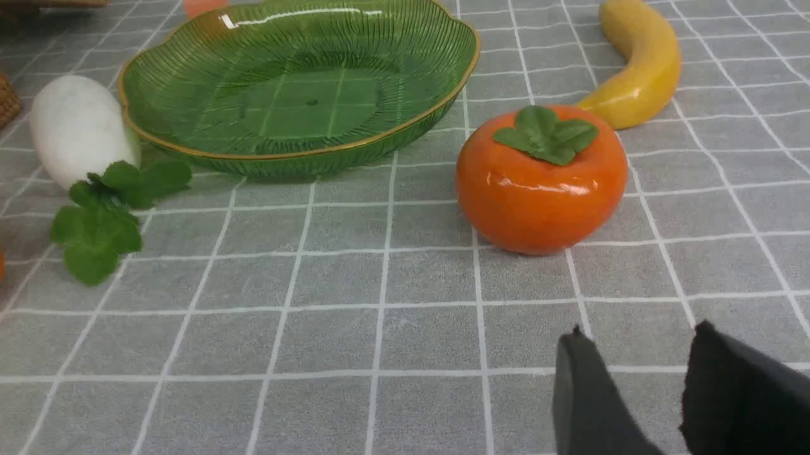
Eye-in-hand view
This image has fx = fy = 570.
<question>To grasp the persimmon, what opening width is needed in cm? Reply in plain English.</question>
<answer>The span of the persimmon from edge to edge is 7.8 centimeters.</answer>
